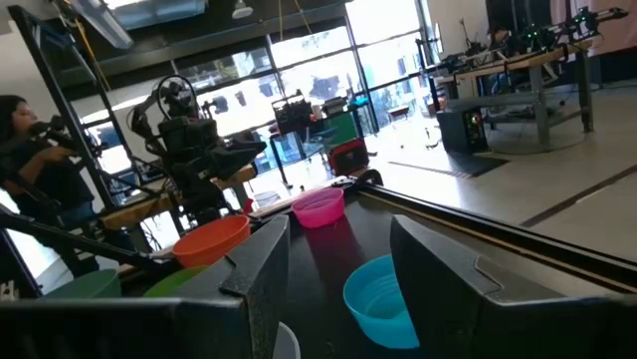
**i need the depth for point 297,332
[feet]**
1.2 feet.

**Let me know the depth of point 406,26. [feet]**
14.4 feet.

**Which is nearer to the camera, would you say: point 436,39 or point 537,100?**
Point 537,100.

